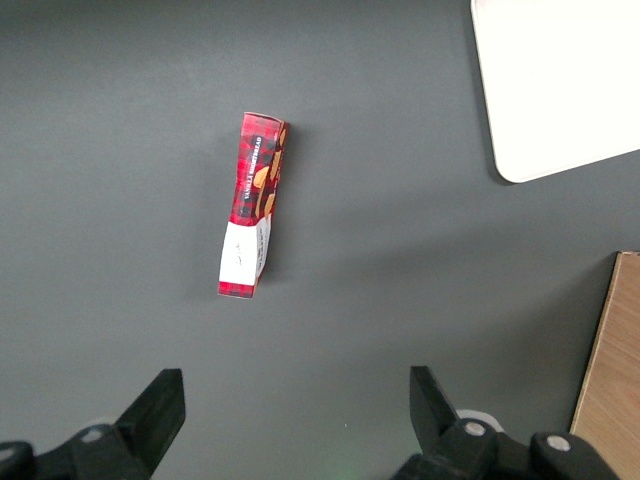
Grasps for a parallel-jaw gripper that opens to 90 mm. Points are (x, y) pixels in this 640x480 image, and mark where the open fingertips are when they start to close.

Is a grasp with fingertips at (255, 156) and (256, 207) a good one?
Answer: No

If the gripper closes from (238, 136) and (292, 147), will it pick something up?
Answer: No

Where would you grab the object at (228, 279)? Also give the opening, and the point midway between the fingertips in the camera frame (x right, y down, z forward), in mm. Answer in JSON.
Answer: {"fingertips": [[224, 203], [277, 212]], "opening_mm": 69, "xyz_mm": [-93, -48, 503]}

